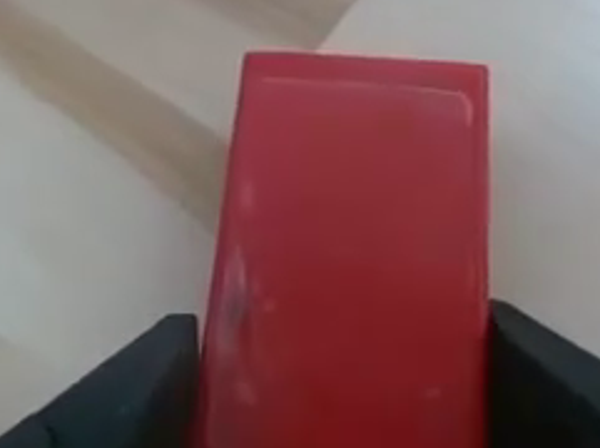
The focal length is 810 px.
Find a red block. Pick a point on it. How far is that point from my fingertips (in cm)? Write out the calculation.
Where the fingertips would meet: pixel (338, 343), depth ≈ 11.0 cm
Red block: pixel (339, 441), depth ≈ 9.2 cm
Forward = object depth - fingertip depth = 9.2 - 11.0 = -1.8 cm
Right of the fingertips ≈ -0.1 cm
Down from the fingertips ≈ 0.8 cm
Straight-line distance = √(forward² + right² + down²) = √((-1.8)² + (-0.1)² + 0.8²) = 2.0 cm
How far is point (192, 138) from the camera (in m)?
0.125
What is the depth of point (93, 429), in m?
0.071
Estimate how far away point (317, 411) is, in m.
0.094
